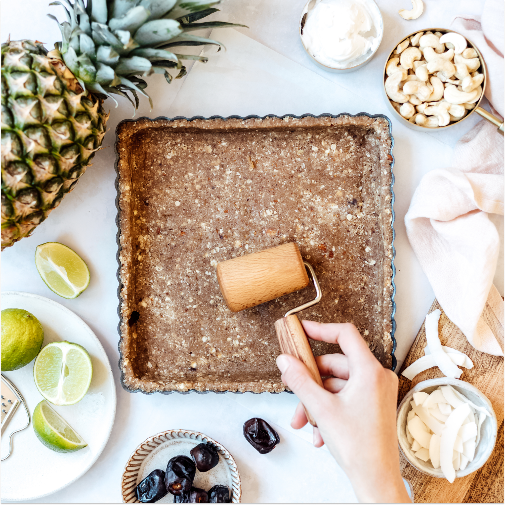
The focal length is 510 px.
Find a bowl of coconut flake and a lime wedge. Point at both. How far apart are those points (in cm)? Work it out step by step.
Bowl of coconut flake: pixel (446, 427), depth ≈ 41.4 cm
Lime wedge: pixel (63, 372), depth ≈ 42.8 cm
Gap in the image plane ≈ 32.0 cm
Depth gap = 42.8 - 41.4 = 1.4 cm
Distance = √(gap in the image plane² + depth gap²) = √(32.0² + 1.4²) = 32.0 cm
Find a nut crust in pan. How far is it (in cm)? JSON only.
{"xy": [241, 216], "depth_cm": 43.7}
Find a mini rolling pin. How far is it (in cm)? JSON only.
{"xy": [267, 287], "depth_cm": 40.3}
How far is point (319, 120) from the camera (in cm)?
41.5
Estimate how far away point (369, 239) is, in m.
0.433
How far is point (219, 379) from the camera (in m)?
0.431
